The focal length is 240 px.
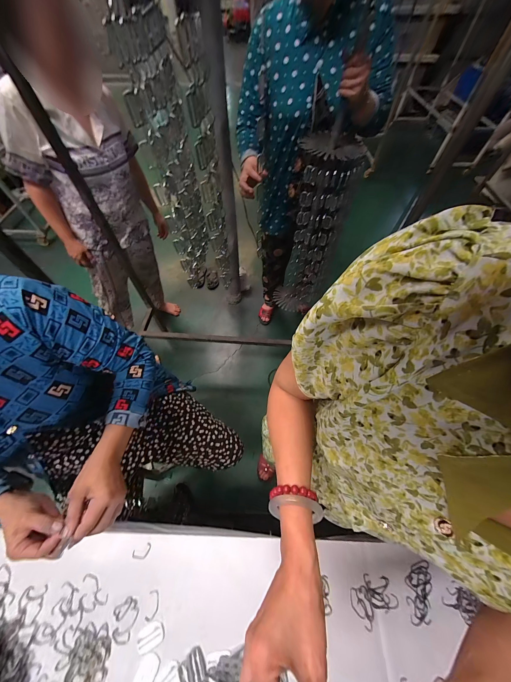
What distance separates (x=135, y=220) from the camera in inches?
44.49

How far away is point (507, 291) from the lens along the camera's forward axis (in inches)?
5.04

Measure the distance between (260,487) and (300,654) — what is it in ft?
3.67

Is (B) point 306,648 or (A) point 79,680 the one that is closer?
(B) point 306,648

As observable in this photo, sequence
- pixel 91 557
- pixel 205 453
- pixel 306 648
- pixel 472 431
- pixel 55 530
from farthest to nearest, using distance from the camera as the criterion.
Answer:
pixel 205 453, pixel 91 557, pixel 55 530, pixel 306 648, pixel 472 431

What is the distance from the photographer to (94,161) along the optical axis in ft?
2.87

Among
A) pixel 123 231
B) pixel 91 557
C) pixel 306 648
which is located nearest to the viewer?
pixel 306 648

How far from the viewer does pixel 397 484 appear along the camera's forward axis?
21.9 centimetres

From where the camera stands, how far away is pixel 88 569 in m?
0.46

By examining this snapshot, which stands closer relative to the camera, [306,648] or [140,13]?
[306,648]

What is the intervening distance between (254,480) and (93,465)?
1022 millimetres

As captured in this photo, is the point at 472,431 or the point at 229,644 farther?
the point at 229,644

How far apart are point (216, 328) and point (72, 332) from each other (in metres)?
1.30

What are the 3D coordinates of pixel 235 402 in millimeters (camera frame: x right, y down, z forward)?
(-124, 384, 1478)

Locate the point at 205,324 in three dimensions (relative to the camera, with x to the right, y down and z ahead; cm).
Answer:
(-36.1, -11.9, 168.9)

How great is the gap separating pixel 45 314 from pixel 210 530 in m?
0.53

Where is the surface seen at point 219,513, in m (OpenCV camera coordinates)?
(-0.164, 0.792, 1.082)

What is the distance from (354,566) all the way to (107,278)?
1423mm

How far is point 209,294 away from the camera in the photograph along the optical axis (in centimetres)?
197.9

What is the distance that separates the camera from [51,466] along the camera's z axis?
533mm

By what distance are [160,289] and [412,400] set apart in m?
1.72

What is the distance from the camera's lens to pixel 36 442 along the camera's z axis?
47.2 centimetres

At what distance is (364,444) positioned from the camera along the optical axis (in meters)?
0.23
